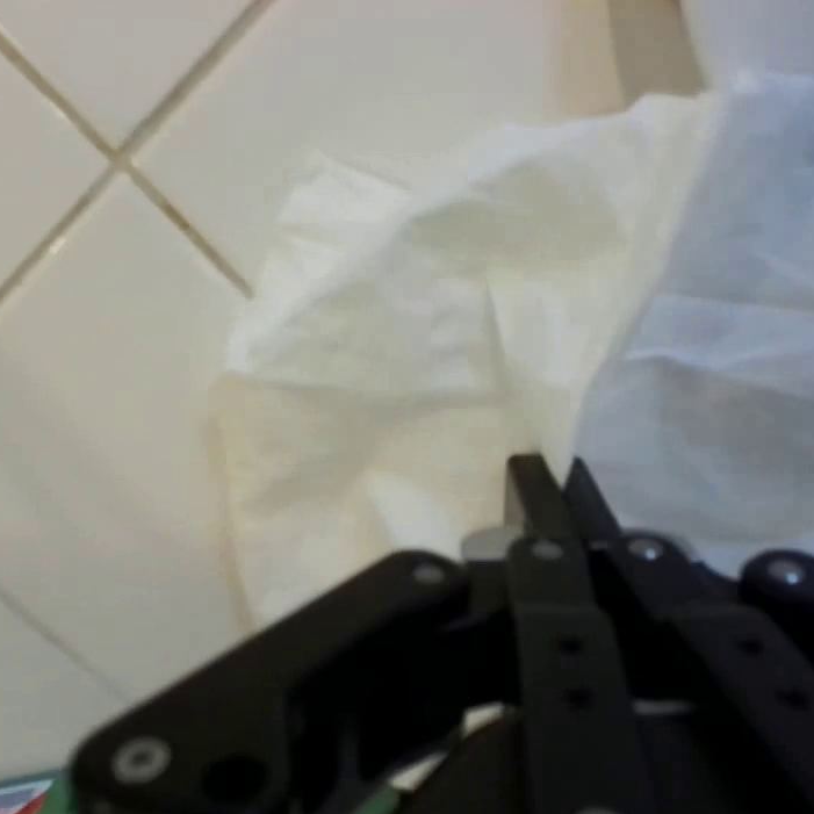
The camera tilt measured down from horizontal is 71°.
